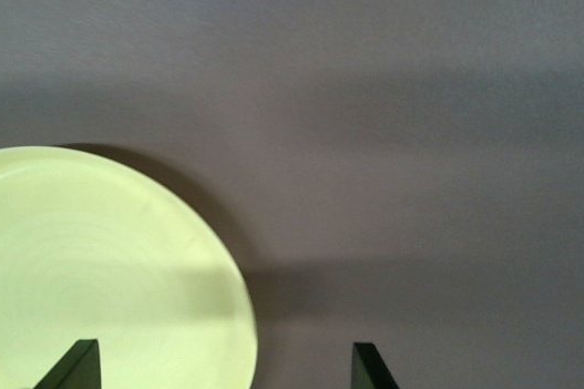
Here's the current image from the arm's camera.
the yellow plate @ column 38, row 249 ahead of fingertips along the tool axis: 4.6 cm
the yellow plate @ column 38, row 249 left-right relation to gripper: left
